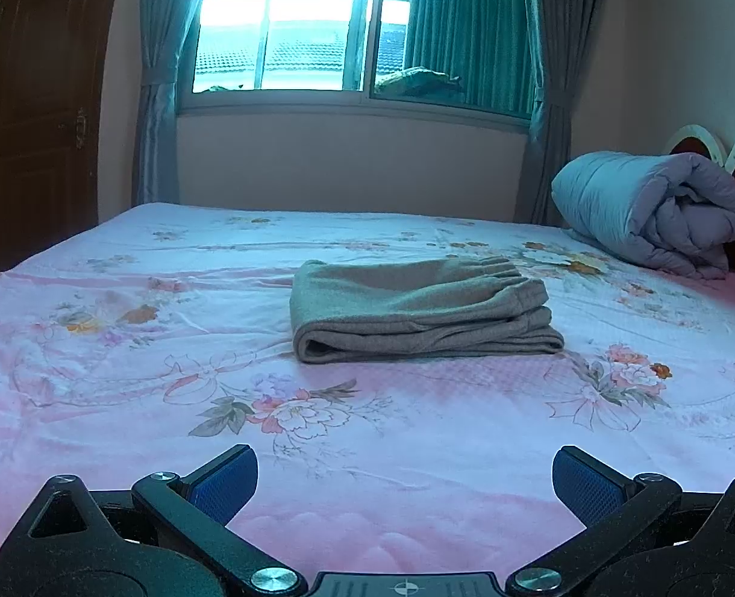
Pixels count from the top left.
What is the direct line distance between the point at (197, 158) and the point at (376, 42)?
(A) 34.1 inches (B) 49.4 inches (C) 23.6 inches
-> (A) 34.1 inches
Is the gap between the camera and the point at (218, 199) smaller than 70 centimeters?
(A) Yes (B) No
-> (B) No
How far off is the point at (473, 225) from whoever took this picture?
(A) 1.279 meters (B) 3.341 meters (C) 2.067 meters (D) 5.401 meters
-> (A) 1.279 meters
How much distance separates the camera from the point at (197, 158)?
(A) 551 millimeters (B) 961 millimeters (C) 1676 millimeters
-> (C) 1676 millimeters
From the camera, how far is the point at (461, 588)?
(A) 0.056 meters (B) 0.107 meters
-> (A) 0.056 meters
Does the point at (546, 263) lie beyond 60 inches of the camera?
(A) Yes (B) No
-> (B) No
